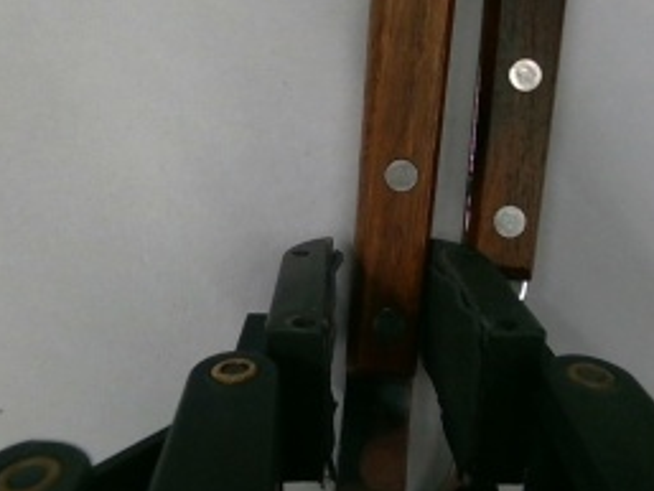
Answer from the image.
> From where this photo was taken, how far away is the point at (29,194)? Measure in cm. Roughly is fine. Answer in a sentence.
The distance from the camera to the point at (29,194) is 11 cm.
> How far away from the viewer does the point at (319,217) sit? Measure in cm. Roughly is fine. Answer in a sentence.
The point at (319,217) lies at roughly 11 cm from the camera.
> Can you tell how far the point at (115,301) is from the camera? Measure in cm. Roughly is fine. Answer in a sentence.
The point at (115,301) lies at roughly 11 cm from the camera.
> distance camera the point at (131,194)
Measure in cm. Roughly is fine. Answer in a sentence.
Along the camera's viewing axis, the point at (131,194) is 11 cm out.
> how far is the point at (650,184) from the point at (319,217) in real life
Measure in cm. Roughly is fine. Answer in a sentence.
The segment joining the point at (319,217) and the point at (650,184) has a length of 7 cm.
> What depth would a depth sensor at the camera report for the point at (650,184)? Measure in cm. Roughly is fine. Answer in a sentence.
The camera is separated from the point at (650,184) by 11 cm.
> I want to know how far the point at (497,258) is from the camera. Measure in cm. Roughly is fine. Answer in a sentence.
The depth of the point at (497,258) is 10 cm.
